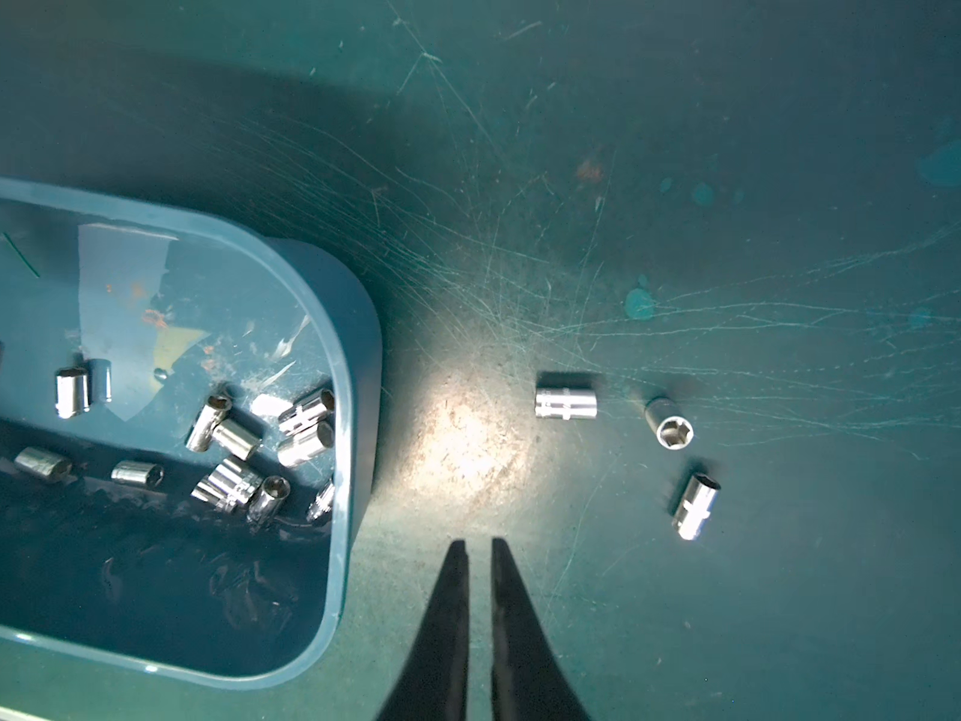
Lining my fingers up with the short socket at [73, 404] takes a sideways move of 202 mm to the left.
The approach-axis offset between the TCP and the short socket at [73, 404] is 104 mm.
The approach depth from the fingertips to the translucent blue-grey storage box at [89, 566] is about 62 mm.
The lateral shift required before the jaws line up with the translucent blue-grey storage box is 181 mm to the left.
